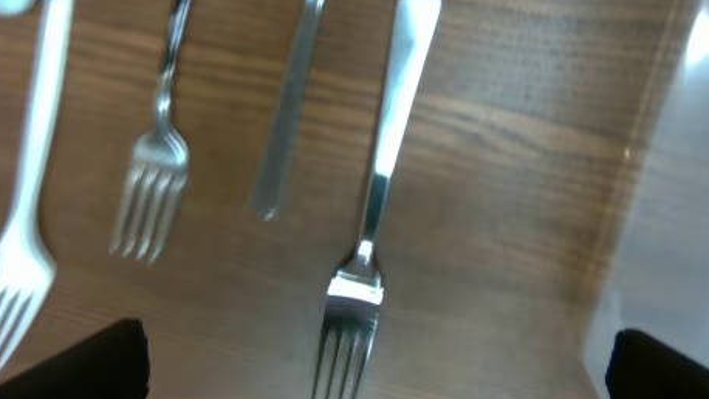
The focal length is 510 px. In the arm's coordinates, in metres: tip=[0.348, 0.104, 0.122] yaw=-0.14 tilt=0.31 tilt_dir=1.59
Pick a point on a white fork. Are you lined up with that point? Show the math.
White fork: pixel (23, 268)
Spot straight below the gripper: (393, 202)
Error right in the picture ≈ -0.171 m
Error up in the picture ≈ -0.035 m
Picture right, in the arm's axes = (cos(yaw), sin(yaw)) = (cos(-0.14), sin(-0.14)) = (0.990, -0.140)
Picture up, in the arm's axes = (-sin(yaw), cos(yaw)) = (0.140, 0.990)
Move = error right × picture right + error up × picture up = -0.171 × (0.990, -0.140) + (-0.035) × (0.140, 0.990) = (-0.174, -0.011) m
Goal = tip + move = (0.348, 0.104) + (-0.174, -0.011) = (0.174, 0.093) m
Length of the move = √((-0.174)² + (-0.011)²) = 0.174 m
Lined up (within 0.02 m)? 0.174 ≥ 0.02, so no
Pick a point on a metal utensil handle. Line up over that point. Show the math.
Metal utensil handle: pixel (418, 5)
Spot straight below the gripper: (393, 202)
Error right in the picture ≈ 0.009 m
Error up in the picture ≈ 0.083 m
Picture right, in the arm's axes = (cos(yaw), sin(yaw)) = (cos(-0.14), sin(-0.14)) = (0.990, -0.140)
Picture up, in the arm's axes = (-sin(yaw), cos(yaw)) = (0.140, 0.990)
Move = error right × picture right + error up × picture up = 0.009 × (0.990, -0.140) + 0.083 × (0.140, 0.990) = (0.021, 0.081) m
Goal = tip + move = (0.348, 0.104) + (0.021, 0.081) = (0.369, 0.185) m
Length of the move = √(0.021² + 0.081²) = 0.084 m
Lined up before moving (within 0.02 m)? 0.084 ≥ 0.02, so no
